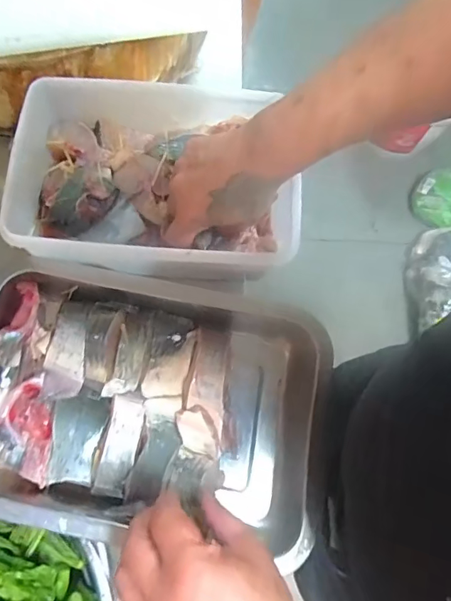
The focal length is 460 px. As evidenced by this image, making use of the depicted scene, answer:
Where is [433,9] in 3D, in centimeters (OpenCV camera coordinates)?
(13.4, -19.0, 30.4)

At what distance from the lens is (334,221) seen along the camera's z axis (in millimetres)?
1334

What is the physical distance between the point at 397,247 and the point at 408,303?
16.1 centimetres

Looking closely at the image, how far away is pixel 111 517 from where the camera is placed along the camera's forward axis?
36.3cm

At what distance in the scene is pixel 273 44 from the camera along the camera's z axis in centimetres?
155.0

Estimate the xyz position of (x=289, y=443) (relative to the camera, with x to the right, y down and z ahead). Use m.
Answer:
(0.056, 0.128, 0.432)

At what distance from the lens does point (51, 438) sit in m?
0.38

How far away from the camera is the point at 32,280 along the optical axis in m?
0.41

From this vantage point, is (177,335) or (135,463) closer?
(135,463)

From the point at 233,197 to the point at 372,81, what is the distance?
5.11 inches

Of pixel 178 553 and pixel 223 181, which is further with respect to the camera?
pixel 223 181

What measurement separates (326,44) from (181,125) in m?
1.55

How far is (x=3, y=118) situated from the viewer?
0.44m

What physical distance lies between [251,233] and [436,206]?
1.06 m

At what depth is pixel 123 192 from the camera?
449 mm

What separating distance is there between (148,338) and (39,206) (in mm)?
173

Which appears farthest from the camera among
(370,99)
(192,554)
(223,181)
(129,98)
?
(129,98)

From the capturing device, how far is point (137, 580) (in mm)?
295

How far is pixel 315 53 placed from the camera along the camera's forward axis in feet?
5.56

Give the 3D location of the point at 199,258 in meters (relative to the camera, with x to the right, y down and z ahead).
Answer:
(-0.023, -0.035, 0.379)

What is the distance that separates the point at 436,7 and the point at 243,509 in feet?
1.31

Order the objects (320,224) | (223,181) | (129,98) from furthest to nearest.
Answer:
(320,224) → (129,98) → (223,181)

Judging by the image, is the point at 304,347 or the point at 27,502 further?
the point at 304,347
